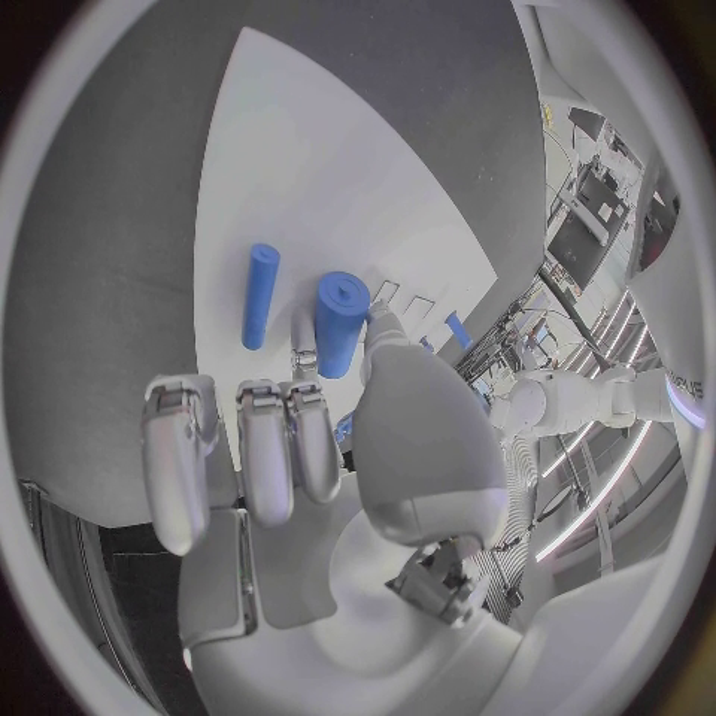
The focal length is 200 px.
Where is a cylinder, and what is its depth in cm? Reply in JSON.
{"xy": [264, 260], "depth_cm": 8.4}
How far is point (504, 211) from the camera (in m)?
0.169
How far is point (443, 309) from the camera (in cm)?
24.1
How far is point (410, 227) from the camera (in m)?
0.127
